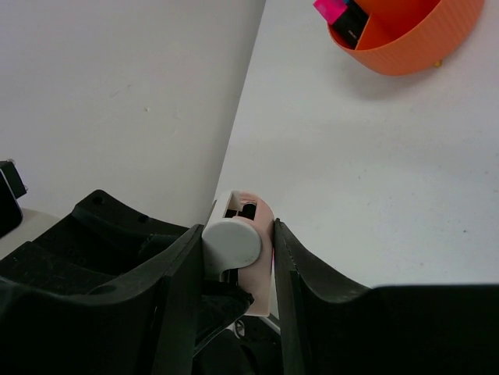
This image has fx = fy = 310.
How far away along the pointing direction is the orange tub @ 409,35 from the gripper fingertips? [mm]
220 millimeters.
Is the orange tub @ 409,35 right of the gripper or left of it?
Right.
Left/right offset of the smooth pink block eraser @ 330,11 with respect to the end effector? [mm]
Right by 99 millimeters.
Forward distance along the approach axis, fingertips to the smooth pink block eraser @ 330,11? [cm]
30.3 centimeters.
